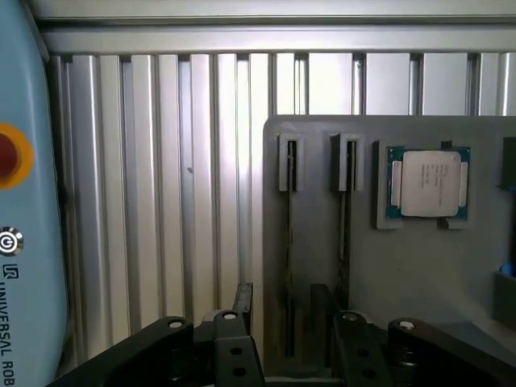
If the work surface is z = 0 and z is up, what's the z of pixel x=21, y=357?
Around 4.1 cm

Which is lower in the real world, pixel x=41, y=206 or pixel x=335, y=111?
Pixel x=335, y=111

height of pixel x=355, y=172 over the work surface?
Around 3.1 cm

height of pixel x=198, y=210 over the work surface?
Around 0.0 cm

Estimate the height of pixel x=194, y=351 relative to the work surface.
Around 13.1 cm

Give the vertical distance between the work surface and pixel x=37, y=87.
Around 4.0 cm

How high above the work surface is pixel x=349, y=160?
Around 3.0 cm

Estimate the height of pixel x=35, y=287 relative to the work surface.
Around 4.2 cm

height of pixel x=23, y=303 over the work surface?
Around 4.2 cm

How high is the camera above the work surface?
Around 22.4 cm

